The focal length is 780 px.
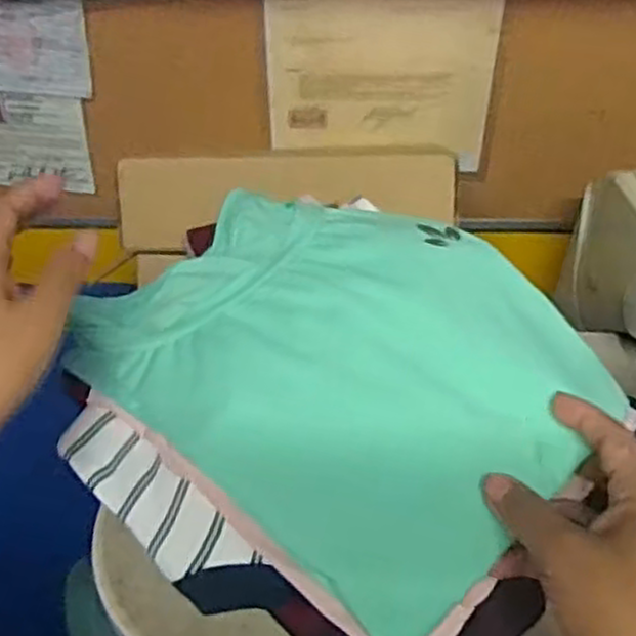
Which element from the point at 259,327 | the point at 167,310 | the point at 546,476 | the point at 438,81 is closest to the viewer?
the point at 546,476

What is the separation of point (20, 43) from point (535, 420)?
59.4cm

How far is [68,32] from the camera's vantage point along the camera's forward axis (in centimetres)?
70.2

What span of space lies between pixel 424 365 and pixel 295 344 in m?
0.07

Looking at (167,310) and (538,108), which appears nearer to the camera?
(167,310)

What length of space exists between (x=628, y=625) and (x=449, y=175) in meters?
0.38

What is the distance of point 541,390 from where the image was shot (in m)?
0.39

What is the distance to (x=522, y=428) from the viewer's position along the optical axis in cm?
37.5

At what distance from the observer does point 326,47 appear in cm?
71.0

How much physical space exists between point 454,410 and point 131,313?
203 mm

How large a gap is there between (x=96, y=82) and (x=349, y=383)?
0.50m

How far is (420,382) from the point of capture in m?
0.38

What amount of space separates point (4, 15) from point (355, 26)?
319mm

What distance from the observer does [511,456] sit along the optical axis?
0.37 m

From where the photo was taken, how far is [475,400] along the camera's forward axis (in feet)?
1.25

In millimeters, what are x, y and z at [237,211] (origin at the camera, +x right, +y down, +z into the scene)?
(-54, -70, 513)

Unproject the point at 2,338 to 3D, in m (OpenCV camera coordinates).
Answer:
(-0.138, 0.009, 0.340)

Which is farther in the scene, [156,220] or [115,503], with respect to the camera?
[156,220]

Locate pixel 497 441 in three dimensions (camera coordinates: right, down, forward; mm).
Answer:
(85, 59, 372)

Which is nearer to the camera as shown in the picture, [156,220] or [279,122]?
[156,220]

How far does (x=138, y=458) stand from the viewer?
43.5 cm

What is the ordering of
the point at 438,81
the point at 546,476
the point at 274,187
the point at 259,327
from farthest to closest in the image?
the point at 438,81 > the point at 274,187 > the point at 259,327 > the point at 546,476

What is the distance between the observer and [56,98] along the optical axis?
0.76m
